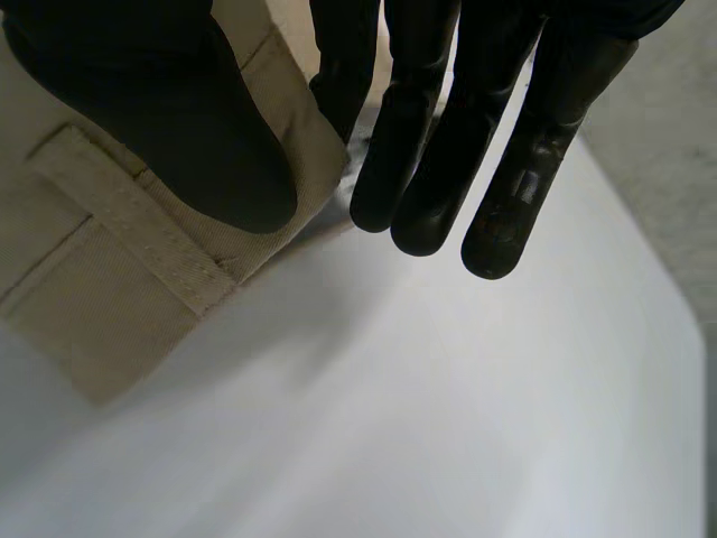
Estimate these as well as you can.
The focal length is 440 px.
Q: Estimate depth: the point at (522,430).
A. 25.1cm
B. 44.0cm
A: A. 25.1cm
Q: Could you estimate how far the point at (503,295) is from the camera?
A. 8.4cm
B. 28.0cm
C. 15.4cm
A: B. 28.0cm
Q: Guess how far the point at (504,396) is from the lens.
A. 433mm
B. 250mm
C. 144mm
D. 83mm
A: B. 250mm
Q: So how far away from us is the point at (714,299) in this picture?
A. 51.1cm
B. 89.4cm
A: A. 51.1cm
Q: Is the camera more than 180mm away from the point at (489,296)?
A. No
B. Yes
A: B. Yes
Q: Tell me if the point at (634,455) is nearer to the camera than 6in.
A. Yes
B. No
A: B. No
